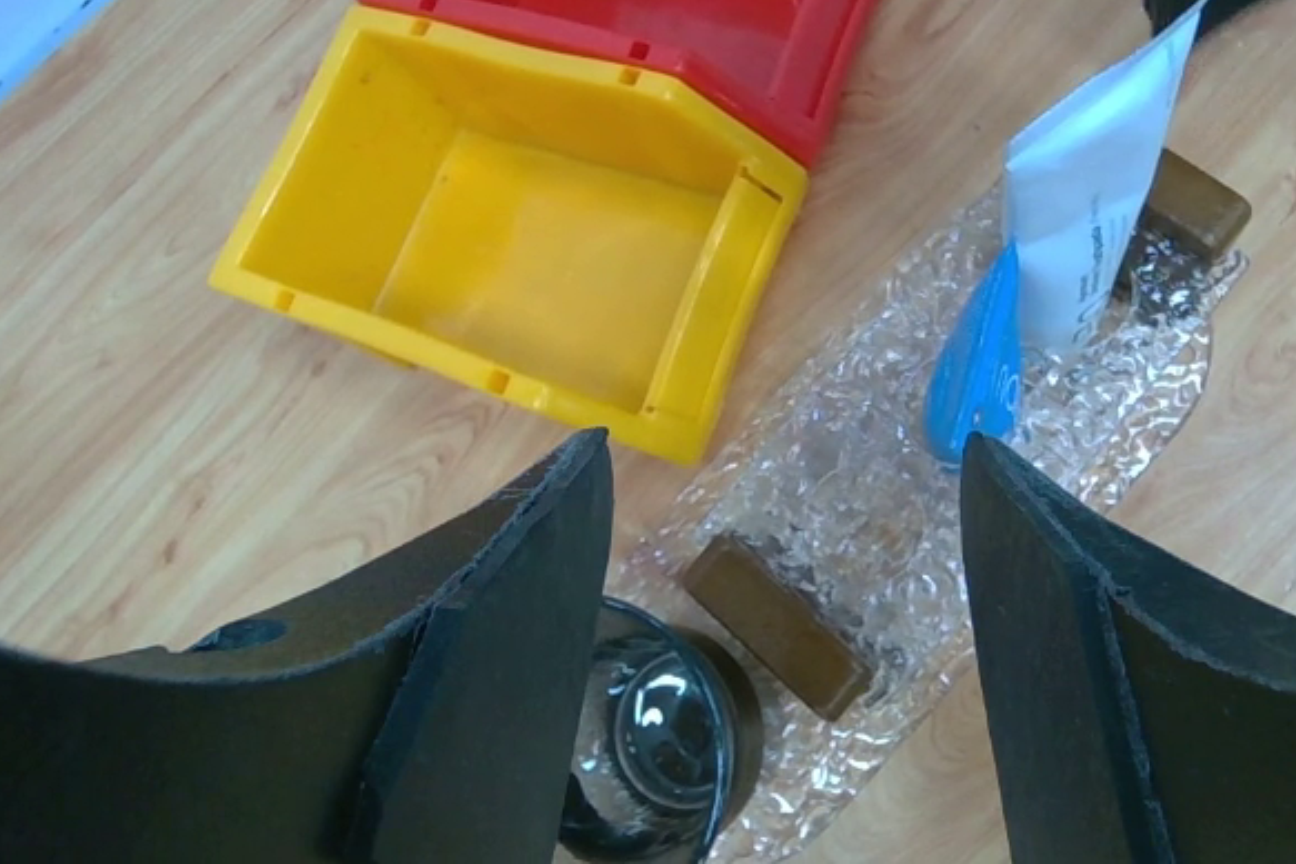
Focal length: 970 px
The object referred to as the brown block located at (765, 614) is roughly 5.8 cm long.
The physical width of the brown block located at (765, 614) comes out to 2.1 cm.
In camera coordinates, the brown block located at (765, 614) has a depth of 26.9 cm.
